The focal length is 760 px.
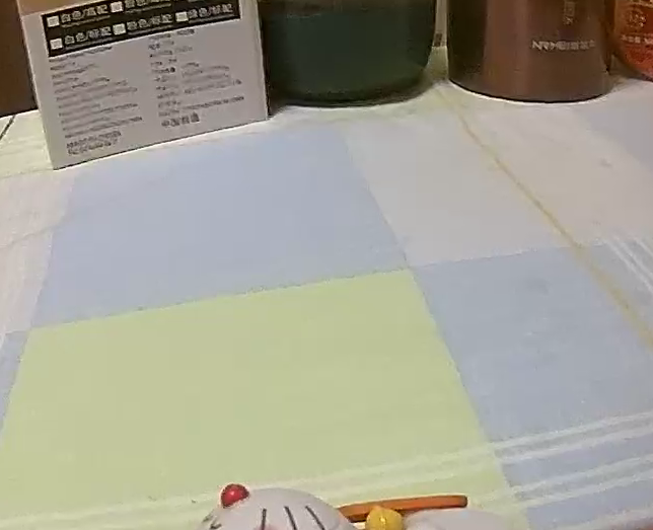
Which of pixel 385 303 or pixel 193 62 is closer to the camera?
pixel 385 303

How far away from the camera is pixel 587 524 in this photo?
0.575 ft

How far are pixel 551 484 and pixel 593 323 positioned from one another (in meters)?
0.081

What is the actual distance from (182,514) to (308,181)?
20.8cm

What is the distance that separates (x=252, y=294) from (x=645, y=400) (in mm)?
144

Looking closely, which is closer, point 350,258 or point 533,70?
point 350,258

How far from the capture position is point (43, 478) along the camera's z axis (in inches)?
7.96

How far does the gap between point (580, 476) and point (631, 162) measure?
0.234 metres

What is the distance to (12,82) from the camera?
48.28 inches

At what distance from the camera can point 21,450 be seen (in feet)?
0.699

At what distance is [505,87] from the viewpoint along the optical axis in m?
0.462

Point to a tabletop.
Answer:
(196, 282)

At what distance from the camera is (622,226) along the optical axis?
1.027 feet

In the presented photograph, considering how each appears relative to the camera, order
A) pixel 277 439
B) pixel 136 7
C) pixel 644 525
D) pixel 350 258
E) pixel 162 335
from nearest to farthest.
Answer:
pixel 644 525
pixel 277 439
pixel 162 335
pixel 350 258
pixel 136 7

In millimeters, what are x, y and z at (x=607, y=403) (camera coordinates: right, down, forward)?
(85, 40, 215)

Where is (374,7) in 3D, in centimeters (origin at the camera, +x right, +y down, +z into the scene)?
(2.8, -15.7, 43.9)

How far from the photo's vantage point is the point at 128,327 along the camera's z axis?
268mm

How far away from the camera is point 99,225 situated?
34.4 centimetres
